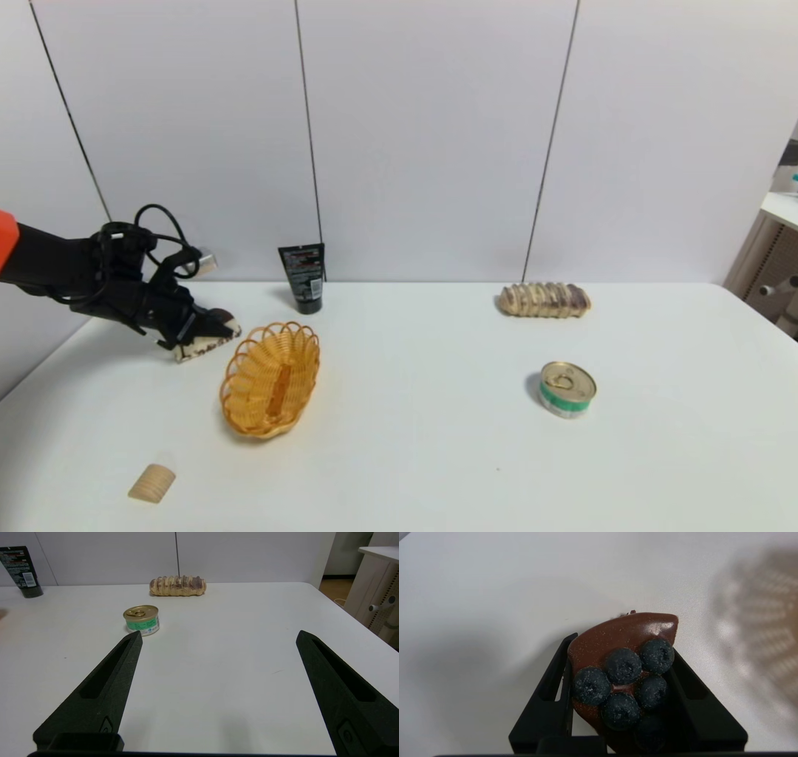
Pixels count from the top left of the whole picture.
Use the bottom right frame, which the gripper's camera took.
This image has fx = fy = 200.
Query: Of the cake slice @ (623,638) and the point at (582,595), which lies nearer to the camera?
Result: The cake slice @ (623,638).
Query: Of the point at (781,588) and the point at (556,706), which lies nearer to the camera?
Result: The point at (556,706).
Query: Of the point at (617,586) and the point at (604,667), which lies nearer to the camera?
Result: The point at (604,667).
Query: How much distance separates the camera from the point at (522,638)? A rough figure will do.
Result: 6 inches.
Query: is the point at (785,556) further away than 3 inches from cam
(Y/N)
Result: Y.
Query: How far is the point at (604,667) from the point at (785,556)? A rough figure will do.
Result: 6 inches.
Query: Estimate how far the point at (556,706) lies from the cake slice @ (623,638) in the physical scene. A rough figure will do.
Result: 2 inches.
